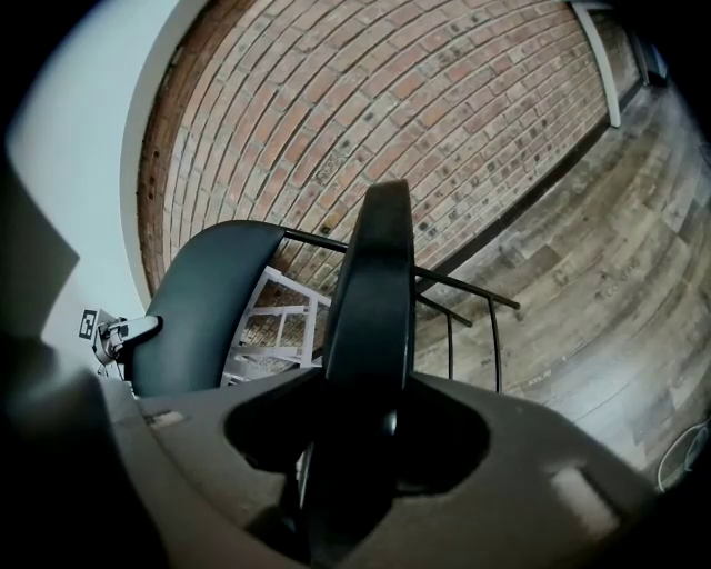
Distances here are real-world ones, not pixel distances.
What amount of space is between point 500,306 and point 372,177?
2.237ft

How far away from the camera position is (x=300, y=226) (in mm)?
600

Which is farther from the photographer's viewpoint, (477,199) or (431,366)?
(431,366)

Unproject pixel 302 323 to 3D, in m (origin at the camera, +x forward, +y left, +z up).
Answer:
(1.039, 0.364, -0.255)

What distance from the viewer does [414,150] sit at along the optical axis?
0.44 meters

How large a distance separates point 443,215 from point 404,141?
0.32 m

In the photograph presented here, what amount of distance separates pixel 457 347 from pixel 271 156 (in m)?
0.98

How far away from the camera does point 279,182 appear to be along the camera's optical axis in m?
0.48

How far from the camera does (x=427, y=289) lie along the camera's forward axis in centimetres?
87.8

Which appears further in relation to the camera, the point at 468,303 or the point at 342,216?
the point at 468,303

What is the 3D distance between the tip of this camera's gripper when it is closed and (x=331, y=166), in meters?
0.56

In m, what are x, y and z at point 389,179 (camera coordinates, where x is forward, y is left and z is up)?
(0.507, -0.101, 0.353)

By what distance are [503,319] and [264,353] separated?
2.816 ft

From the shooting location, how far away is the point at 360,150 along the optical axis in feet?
1.44

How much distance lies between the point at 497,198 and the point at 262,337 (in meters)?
1.62

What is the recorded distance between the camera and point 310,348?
511mm

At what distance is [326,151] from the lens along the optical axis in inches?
16.99

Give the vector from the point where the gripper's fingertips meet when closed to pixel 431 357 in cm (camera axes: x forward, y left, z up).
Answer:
(58.6, -33.4, -27.7)

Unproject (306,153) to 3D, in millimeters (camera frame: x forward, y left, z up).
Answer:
(429, 164, 402)

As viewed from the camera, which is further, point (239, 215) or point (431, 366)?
point (431, 366)

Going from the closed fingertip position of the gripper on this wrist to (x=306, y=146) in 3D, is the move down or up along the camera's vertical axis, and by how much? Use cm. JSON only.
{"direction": "up", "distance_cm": 47.2}

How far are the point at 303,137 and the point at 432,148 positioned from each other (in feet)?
1.33

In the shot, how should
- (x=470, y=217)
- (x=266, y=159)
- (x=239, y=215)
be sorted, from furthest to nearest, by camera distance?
(x=470, y=217) → (x=239, y=215) → (x=266, y=159)

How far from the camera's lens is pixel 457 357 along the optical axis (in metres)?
0.60

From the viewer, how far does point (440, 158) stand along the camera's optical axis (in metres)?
0.46

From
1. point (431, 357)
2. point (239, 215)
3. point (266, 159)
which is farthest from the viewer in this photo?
point (431, 357)

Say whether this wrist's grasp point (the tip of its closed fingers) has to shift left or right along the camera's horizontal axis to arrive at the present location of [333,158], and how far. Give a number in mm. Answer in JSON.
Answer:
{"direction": "left", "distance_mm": 72}
